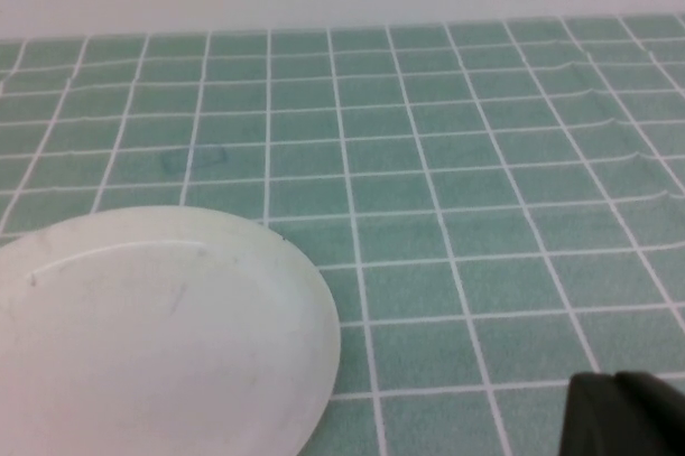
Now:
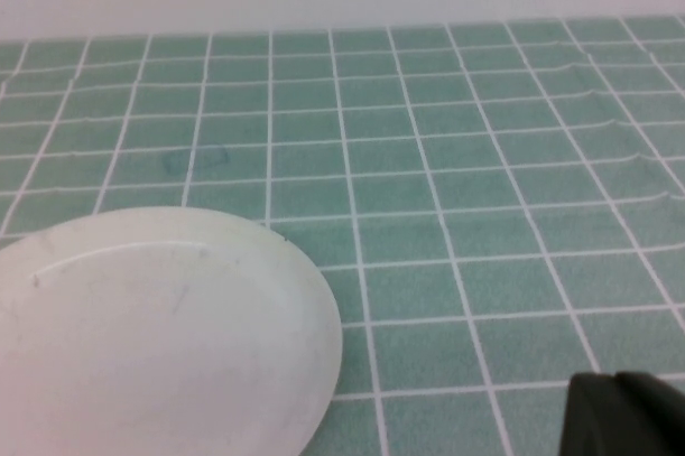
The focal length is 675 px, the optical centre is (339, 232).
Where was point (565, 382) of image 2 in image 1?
[565, 382]
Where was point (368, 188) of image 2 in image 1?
[366, 188]
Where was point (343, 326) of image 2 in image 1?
[341, 325]
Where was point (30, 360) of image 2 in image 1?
[28, 359]
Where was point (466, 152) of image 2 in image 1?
[465, 151]
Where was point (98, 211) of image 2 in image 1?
[95, 210]
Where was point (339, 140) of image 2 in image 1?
[337, 139]
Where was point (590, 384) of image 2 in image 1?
on the gripper
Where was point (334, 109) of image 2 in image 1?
[333, 108]
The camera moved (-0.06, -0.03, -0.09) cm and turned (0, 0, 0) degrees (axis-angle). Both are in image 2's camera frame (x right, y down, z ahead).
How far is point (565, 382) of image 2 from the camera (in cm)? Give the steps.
Same point in image 1: (565, 382)
Lens distortion: small
With the camera's turn undone = (565, 382) rotated by (0, 0, 0) degrees = (565, 382)
Disparity in x = 565 - 565 = 0 px, too small to triangulate
Depth ≈ 30.0 cm
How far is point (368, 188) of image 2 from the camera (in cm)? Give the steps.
Same point in image 1: (366, 188)
Lens distortion: small
With the camera's turn undone = (366, 188) rotated by (0, 0, 0) degrees = (366, 188)
Disparity in x = 366 - 368 = -2 px, too small to triangulate
Depth ≈ 39.8 cm
